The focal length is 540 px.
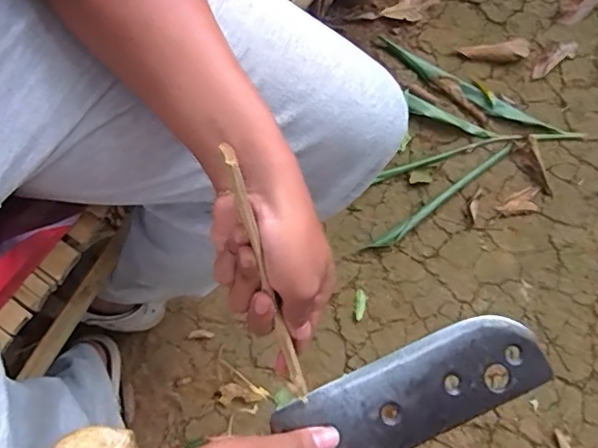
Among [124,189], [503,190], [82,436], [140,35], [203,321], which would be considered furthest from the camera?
[503,190]

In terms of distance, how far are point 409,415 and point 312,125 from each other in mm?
232

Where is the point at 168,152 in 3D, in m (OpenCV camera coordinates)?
(-0.102, -0.056, 0.409)

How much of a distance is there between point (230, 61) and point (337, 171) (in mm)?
143

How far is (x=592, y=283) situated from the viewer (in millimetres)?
1007

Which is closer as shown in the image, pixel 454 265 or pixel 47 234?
pixel 47 234

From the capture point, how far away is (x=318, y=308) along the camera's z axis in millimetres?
395

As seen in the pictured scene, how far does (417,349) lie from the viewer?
42.7 cm

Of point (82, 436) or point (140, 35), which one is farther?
point (82, 436)

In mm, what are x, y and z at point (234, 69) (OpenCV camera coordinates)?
(-44, -104, 355)

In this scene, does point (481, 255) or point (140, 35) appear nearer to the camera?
point (140, 35)

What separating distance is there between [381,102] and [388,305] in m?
0.567

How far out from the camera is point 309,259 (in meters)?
0.345

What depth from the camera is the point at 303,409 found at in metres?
0.416

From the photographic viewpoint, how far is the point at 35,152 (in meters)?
0.379

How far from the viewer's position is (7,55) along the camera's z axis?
0.362 metres

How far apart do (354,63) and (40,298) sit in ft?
1.125

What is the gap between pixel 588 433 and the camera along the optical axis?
3.139ft

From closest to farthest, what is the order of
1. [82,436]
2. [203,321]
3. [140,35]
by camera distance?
[140,35] → [82,436] → [203,321]

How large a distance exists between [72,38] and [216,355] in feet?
2.120

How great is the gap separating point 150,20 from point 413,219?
2.383 feet

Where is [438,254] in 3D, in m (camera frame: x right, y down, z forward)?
(0.244, 0.052, 0.990)

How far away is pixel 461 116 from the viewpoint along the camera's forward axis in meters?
1.035
